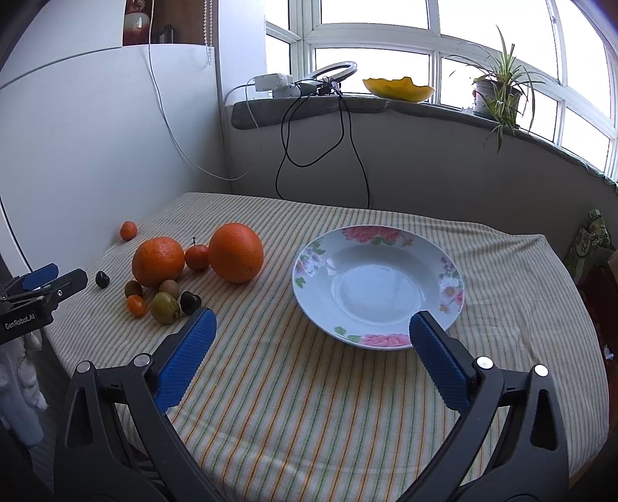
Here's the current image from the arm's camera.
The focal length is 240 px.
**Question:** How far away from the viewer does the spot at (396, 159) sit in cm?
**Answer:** 52.0 cm

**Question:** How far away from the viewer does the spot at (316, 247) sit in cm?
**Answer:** 27.1 cm

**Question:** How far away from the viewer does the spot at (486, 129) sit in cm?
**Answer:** 39.5 cm

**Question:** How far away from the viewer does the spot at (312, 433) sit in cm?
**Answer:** 13.1 cm

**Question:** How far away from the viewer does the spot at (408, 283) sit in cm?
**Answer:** 24.8 cm

